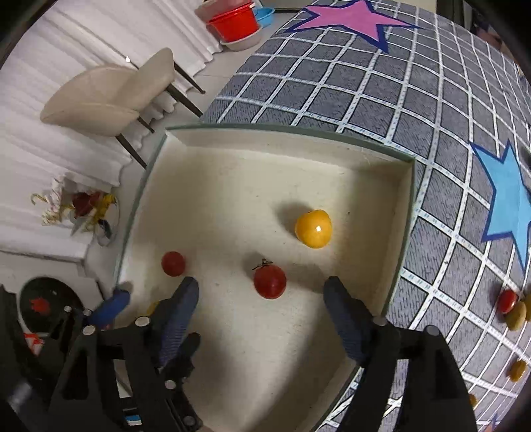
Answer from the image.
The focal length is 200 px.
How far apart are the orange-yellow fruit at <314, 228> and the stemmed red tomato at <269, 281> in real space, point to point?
Approximately 4.0 centimeters.
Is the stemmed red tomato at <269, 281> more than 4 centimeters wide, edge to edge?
No.
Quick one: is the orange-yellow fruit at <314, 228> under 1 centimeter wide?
No.
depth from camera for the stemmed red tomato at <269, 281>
Approximately 11.7 centimeters.
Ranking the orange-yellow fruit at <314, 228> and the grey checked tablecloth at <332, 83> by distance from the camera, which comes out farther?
The grey checked tablecloth.
